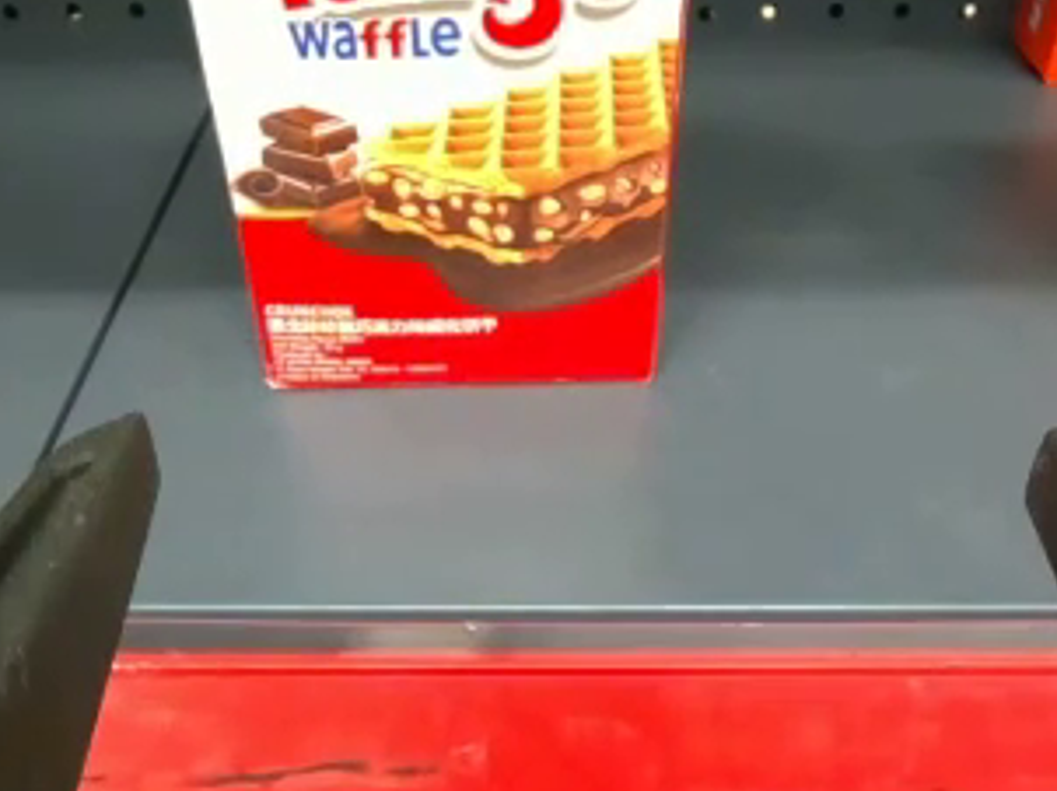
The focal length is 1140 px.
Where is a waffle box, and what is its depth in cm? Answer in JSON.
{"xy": [435, 1], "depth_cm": 23.5}
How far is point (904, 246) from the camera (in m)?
0.339
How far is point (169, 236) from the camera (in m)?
0.343
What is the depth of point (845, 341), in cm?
30.4
